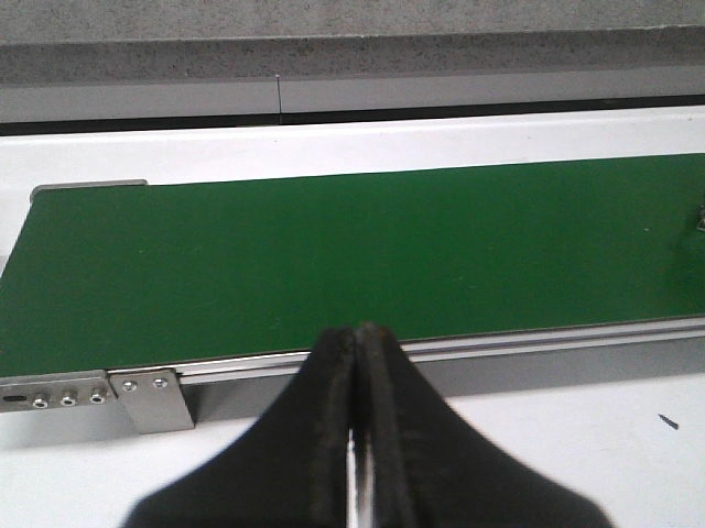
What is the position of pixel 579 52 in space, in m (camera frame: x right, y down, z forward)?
(0.222, -0.184, 0.535)

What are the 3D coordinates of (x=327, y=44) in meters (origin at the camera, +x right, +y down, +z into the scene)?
(-0.024, -0.180, 0.499)

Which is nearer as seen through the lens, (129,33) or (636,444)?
(636,444)

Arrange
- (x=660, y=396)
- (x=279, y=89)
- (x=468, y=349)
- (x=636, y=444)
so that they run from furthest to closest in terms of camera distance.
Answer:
(x=279, y=89)
(x=660, y=396)
(x=636, y=444)
(x=468, y=349)

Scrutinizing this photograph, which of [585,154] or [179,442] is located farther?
[585,154]

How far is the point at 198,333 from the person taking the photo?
305mm

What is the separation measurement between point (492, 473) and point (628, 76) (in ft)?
2.01

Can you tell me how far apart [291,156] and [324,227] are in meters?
0.18

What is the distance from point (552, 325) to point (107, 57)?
0.43 m

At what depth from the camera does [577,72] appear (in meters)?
0.56

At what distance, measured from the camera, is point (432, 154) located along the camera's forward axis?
1.754 feet

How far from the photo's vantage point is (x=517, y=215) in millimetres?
378

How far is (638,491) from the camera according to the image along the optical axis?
316mm

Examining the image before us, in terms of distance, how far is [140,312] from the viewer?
31.4 cm

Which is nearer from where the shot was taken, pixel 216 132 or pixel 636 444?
pixel 636 444

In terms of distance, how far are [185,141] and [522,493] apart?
526mm

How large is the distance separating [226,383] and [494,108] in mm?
404

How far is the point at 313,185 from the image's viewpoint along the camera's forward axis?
1.296 feet

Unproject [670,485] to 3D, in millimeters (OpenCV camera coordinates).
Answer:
(186, 145, 319)

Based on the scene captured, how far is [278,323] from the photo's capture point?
0.31 metres

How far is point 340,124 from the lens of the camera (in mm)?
564

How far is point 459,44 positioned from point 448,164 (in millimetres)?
113

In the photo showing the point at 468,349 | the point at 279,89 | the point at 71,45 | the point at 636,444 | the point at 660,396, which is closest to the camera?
the point at 468,349
